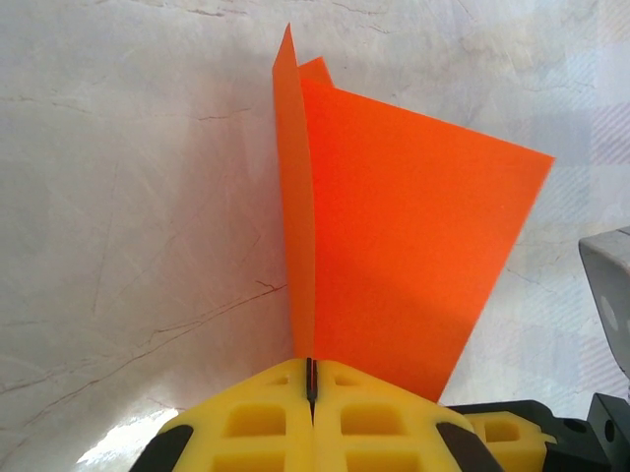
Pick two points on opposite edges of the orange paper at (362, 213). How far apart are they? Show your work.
Actual span ≈ 8.8 cm
Edges: (295, 354), (411, 112)
Span in pixels = √((411 - 295)² + (354 - 112)²) = 268 px
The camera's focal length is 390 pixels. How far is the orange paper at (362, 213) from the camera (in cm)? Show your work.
Distance from the camera = focal length · actual span / span in pixels = 390 · 8.8 / 268 = 12.8 cm
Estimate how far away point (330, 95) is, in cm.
12.2
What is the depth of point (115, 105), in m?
0.089
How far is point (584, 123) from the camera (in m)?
0.322
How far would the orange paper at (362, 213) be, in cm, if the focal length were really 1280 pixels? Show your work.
Distance from the camera = focal length · actual span / span in pixels = 1280 · 8.8 / 268 = 42.0 cm
